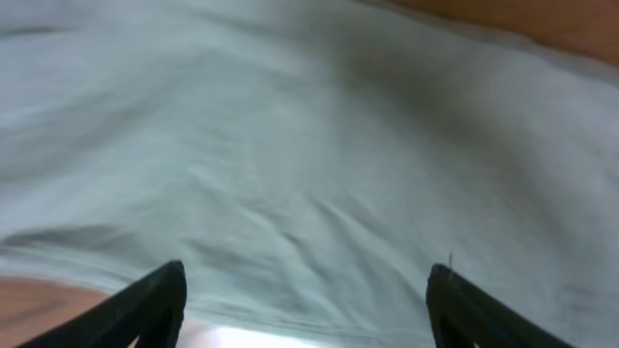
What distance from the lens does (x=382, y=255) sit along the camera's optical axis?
26.4cm

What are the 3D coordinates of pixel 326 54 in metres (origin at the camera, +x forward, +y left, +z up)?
(0.261, -0.016, 0.098)

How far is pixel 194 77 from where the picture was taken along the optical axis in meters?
0.265

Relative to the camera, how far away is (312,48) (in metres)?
0.261

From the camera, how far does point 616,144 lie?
256 mm

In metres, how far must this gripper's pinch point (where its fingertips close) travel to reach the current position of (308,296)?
0.186

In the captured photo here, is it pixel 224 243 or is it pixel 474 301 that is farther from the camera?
pixel 224 243

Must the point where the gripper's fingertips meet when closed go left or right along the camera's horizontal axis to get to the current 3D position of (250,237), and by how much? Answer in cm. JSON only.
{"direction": "left", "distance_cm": 4.7}

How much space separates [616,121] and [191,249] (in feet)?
1.213

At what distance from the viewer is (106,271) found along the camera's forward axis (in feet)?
0.893

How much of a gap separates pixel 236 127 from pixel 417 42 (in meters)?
0.166

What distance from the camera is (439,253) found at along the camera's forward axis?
0.263 meters

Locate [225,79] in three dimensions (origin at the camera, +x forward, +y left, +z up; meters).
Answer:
(0.264, 0.068, 0.078)

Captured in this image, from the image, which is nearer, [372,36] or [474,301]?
[474,301]

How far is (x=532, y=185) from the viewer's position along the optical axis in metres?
0.259

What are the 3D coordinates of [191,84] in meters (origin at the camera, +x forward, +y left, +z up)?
(0.265, 0.098, 0.075)

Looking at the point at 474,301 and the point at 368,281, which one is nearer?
the point at 474,301

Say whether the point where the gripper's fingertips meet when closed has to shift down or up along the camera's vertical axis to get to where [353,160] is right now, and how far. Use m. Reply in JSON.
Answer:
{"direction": "up", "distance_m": 0.045}

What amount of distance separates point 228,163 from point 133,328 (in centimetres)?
20.4

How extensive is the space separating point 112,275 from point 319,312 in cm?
18.3

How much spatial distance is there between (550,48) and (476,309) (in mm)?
281

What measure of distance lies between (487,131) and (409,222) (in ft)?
0.326

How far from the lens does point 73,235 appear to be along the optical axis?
0.892 feet

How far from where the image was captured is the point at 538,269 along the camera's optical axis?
0.260 meters

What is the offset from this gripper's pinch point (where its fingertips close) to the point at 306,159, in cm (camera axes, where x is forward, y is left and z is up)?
(16.9, 0.0, 4.6)
